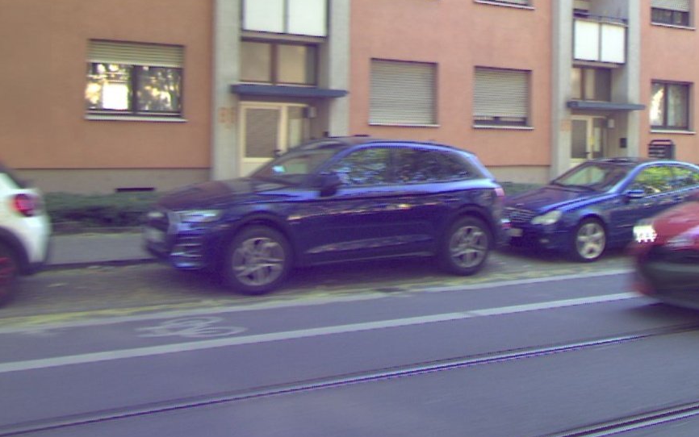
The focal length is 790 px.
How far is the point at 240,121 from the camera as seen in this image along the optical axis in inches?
641

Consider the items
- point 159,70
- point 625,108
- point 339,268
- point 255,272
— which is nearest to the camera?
point 255,272

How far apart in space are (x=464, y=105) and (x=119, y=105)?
785 cm

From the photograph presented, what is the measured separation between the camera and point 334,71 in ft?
54.1

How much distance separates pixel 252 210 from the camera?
8611 millimetres

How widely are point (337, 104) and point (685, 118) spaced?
450 inches

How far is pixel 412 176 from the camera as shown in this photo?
9.62m

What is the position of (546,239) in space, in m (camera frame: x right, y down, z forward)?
(2.73, 0.28, 11.00)

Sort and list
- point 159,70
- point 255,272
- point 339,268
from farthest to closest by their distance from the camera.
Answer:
point 159,70
point 339,268
point 255,272

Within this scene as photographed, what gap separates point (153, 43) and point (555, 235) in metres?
8.51

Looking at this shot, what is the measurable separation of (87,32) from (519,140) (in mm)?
10316

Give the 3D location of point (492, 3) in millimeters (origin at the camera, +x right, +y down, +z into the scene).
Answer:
(3447, -4969, 18631)

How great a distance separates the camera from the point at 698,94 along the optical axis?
2232cm

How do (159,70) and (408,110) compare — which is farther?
(408,110)

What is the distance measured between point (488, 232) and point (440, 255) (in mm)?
833

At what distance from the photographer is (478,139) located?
1874 centimetres

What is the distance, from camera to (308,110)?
1677 centimetres

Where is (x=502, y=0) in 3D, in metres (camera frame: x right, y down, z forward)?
(3.71, -5.06, 18.73)

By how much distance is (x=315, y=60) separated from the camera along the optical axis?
55.2 ft

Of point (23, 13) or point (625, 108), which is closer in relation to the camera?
point (23, 13)

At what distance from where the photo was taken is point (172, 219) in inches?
337

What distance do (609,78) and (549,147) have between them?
3.04 meters

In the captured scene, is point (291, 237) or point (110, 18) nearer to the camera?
point (291, 237)
